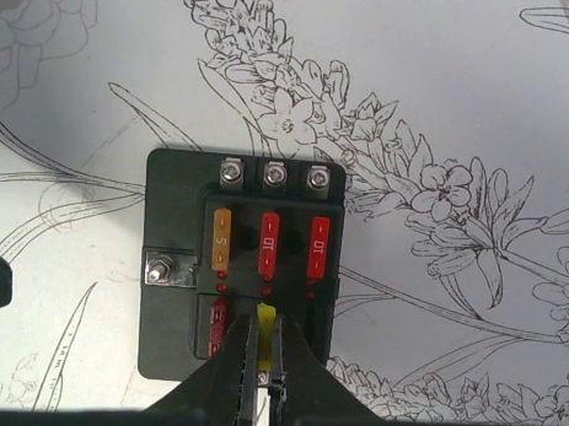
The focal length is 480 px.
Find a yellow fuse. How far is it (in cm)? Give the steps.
Location: (221, 232)
Edges: (219, 270), (223, 208)
Apparent size = √((223 − 219)² + (270 − 208)²) = 62 px
Real size ≈ 2.0 cm
Depth = focal length × real size ÷ apparent size = 480 × 2.0 ÷ 62 = 15.5 cm
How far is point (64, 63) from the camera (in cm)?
16.9
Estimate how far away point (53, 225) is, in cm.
17.8
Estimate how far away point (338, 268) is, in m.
0.164
